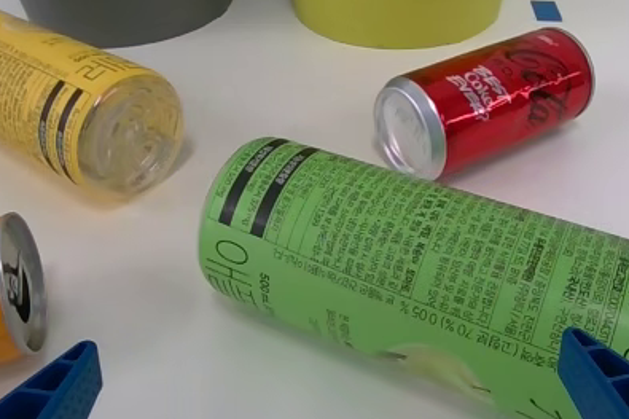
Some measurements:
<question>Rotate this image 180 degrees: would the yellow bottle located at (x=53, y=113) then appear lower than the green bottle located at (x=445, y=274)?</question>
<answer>yes</answer>
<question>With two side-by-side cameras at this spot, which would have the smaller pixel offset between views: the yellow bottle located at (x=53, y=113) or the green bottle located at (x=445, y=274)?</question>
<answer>the yellow bottle</answer>
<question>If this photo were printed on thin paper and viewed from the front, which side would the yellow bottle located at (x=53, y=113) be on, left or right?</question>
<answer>left</answer>
